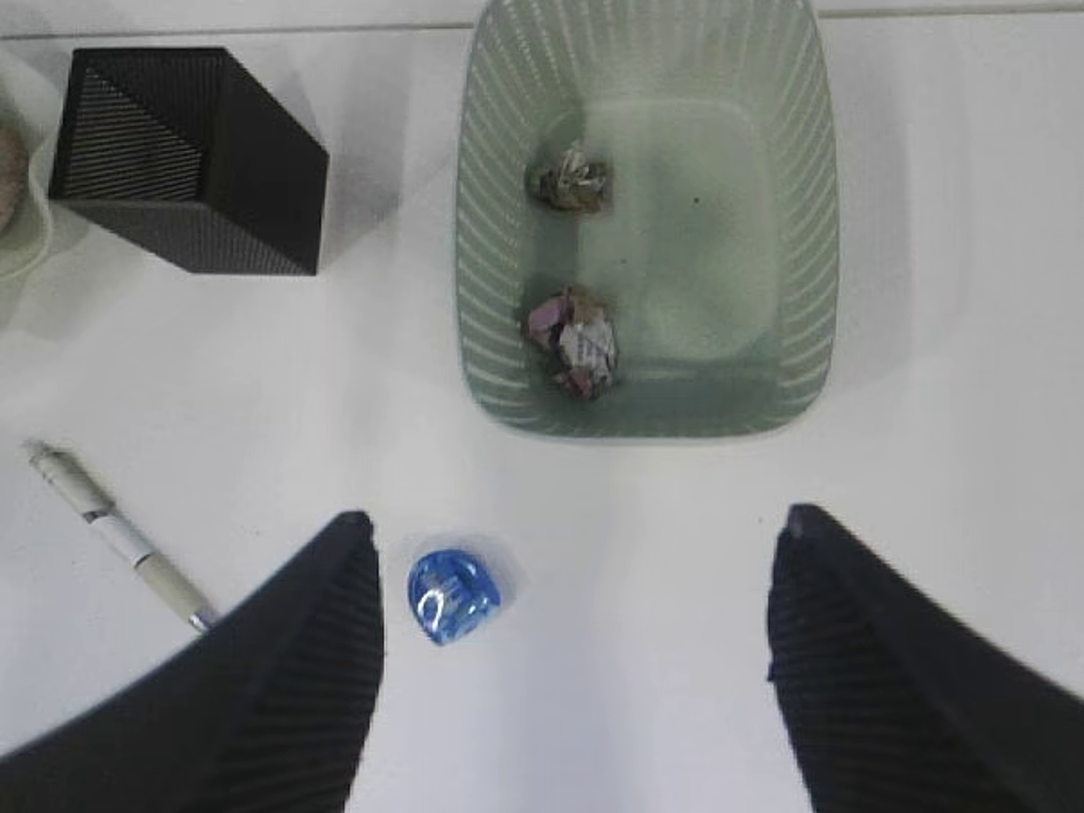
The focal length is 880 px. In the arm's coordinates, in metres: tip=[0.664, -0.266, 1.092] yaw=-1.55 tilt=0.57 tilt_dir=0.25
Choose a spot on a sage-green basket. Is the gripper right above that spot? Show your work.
Sage-green basket: pixel (688, 81)
Where the gripper would land: (648, 479)
Offset right in the picture: about 0.023 m
Offset up in the picture: about 0.202 m
Picture right, in the arm's axes = (cos(yaw), sin(yaw)) = (cos(-1.55), sin(-1.55)) = (0.021, -1.000)
Picture up, in the arm's axes = (-sin(yaw), cos(yaw)) = (1.000, 0.021)
Move = offset right * picture right + offset up * picture up = 0.023 * (0.021, -1.000) + 0.202 * (1.000, 0.021) = (0.202, -0.019) m
Target = tip + move = (0.664, -0.266) + (0.202, -0.019) = (0.866, -0.285) m
Distance to move = sqrt(0.202^2 + (-0.019)^2) = 0.203 m
Lined up (within 0.02 m)? 0.203 >= 0.02, so no
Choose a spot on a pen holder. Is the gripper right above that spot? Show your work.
Pen holder: pixel (182, 157)
Where the gripper would land: (648, 479)
Offset right in the picture: about -0.242 m
Offset up in the picture: about 0.169 m
Picture right, in the arm's axes = (cos(yaw), sin(yaw)) = (cos(-1.55), sin(-1.55)) = (0.021, -1.000)
Picture up, in the arm's axes = (-sin(yaw), cos(yaw)) = (1.000, 0.021)
Move = offset right * picture right + offset up * picture up = -0.242 * (0.021, -1.000) + 0.169 * (1.000, 0.021) = (0.164, 0.246) m
Target = tip + move = (0.664, -0.266) + (0.164, 0.246) = (0.828, -0.020) m
Distance to move = sqrt(0.164^2 + 0.246^2) = 0.296 m
Lined up (within 0.02 m)? 0.296 >= 0.02, so no
